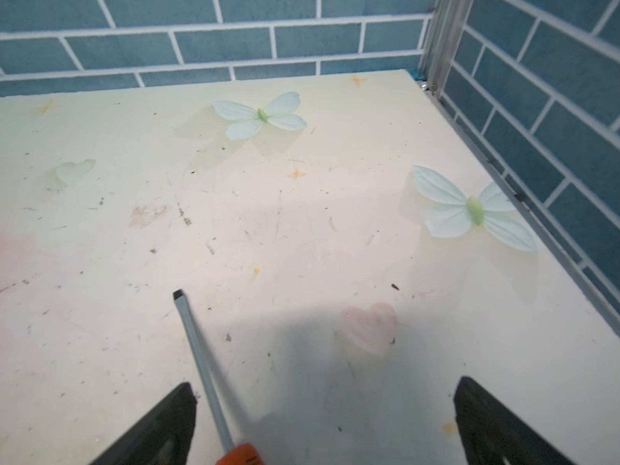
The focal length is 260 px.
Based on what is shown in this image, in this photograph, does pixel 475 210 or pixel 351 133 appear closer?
pixel 475 210

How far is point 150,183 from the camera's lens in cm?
24.7

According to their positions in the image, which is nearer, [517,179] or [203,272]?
[203,272]

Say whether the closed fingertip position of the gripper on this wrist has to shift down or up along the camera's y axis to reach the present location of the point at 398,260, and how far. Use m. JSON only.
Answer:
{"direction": "up", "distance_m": 0.034}

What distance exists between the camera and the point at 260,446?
129mm

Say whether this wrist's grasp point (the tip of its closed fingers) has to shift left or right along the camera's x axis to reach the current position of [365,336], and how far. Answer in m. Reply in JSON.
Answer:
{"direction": "right", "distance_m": 0.032}

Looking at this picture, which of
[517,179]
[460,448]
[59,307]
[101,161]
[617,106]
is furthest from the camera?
[517,179]

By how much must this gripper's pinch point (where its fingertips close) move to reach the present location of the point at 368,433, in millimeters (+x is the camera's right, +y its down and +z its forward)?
(27, 43, 39)

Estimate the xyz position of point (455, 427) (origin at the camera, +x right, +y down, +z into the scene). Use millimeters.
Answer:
(77, 96, 131)

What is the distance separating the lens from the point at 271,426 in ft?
0.440

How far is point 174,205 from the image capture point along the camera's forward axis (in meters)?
0.230

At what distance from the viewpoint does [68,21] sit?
32.9 centimetres

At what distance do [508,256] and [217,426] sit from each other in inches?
8.78

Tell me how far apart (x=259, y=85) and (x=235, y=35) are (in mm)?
67

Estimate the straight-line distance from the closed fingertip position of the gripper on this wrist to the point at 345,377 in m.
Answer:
0.062

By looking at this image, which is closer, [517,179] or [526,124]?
[526,124]

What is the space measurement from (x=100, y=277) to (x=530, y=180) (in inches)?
16.08

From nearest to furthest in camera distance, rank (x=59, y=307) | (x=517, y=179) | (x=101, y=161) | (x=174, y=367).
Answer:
(x=174, y=367), (x=59, y=307), (x=101, y=161), (x=517, y=179)

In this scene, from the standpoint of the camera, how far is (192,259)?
0.197 metres

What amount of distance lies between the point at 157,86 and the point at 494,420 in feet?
1.448

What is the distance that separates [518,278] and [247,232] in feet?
0.672

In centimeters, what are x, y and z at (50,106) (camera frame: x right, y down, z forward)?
(-30.5, -13.9, 33.0)

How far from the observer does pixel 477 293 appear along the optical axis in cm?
17.6

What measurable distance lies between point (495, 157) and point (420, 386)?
30.3cm

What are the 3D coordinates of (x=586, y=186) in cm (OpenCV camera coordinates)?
(24.6, -3.9, 22.5)

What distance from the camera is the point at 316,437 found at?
5.15 inches

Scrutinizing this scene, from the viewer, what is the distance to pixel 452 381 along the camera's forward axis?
0.144 meters
